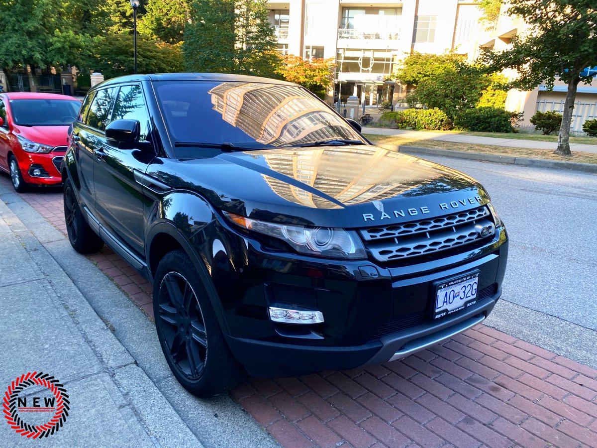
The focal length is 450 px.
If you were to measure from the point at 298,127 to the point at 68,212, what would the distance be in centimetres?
319

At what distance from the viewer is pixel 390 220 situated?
7.20 ft

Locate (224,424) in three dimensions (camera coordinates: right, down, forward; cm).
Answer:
(-41, 110, 246)

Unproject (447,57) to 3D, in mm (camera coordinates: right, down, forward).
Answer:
(10338, -11473, 31094)

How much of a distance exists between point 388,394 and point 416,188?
126 centimetres

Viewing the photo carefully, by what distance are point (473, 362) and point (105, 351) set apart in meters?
2.52

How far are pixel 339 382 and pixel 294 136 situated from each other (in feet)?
5.85

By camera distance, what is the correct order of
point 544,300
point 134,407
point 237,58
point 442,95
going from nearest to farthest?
point 134,407 → point 544,300 → point 237,58 → point 442,95

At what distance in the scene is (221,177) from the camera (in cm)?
248

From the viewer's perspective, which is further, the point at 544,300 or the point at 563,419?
the point at 544,300

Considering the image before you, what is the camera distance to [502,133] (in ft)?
63.6

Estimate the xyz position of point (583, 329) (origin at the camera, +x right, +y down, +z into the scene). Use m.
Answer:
(2.23, 0.82, 3.52)

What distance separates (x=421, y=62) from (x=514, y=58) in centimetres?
2273

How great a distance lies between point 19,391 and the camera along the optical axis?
2662 millimetres

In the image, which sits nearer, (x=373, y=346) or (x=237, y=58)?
(x=373, y=346)

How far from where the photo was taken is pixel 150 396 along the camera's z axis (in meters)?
2.63

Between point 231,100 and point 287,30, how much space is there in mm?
46650

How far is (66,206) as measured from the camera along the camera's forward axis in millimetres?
5211

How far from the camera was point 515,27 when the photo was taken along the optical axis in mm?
27562

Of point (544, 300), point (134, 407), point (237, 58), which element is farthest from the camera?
point (237, 58)

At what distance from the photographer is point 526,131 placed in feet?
72.4

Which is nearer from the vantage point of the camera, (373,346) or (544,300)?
(373,346)

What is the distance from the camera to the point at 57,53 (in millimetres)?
30703
